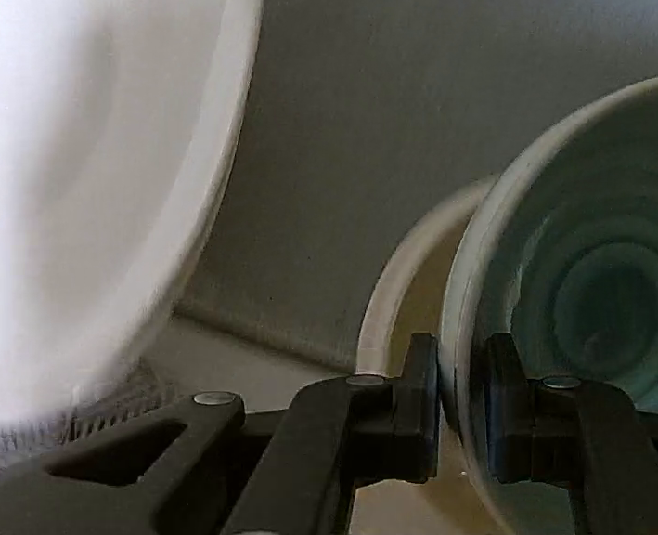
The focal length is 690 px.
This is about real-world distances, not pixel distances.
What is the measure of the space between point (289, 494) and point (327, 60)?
220 millimetres

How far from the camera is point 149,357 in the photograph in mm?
243

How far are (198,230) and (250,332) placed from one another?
4.3 centimetres

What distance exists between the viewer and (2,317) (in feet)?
0.775

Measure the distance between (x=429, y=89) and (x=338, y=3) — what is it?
53 millimetres

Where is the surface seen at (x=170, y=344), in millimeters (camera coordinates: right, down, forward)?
(-57, 28, 245)

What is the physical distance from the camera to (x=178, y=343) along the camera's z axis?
245 millimetres

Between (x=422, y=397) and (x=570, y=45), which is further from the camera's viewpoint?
(x=570, y=45)

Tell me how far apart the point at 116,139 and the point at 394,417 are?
0.177 metres

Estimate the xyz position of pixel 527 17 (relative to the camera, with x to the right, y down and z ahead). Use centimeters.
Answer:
(8.5, -11.0, 28.2)

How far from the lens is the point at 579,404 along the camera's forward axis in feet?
0.310

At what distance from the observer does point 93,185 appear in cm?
24.4

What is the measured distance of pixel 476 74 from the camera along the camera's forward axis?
0.903 feet

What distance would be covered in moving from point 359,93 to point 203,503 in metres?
0.211

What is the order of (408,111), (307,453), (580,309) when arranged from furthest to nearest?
(408,111)
(580,309)
(307,453)

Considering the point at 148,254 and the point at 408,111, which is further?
the point at 408,111

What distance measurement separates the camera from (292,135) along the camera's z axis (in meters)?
0.263

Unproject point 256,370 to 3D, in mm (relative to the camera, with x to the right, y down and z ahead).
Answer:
(-26, 36, 246)

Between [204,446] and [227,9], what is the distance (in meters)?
0.186

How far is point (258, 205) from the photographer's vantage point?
0.257 meters

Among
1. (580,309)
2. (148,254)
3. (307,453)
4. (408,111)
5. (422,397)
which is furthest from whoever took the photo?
(408,111)

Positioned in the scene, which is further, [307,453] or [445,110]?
[445,110]

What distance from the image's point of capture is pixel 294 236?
257 millimetres
